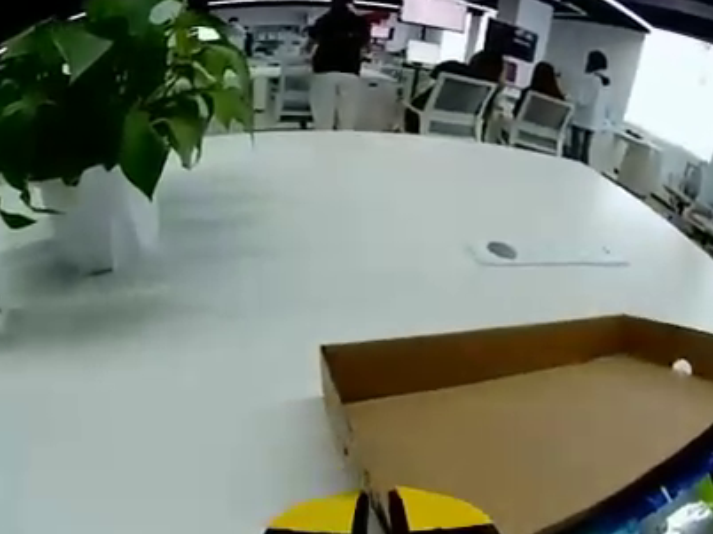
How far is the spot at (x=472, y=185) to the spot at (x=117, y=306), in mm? They're about 582 mm apart.
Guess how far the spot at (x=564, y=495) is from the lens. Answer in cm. Looks like 11.4 cm.
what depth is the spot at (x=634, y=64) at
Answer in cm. Depth: 381.6 cm.
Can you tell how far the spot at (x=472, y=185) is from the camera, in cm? Roughly 64.8 cm.
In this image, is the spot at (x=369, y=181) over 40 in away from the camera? no
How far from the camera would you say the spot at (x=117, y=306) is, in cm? That's 31.7 cm.
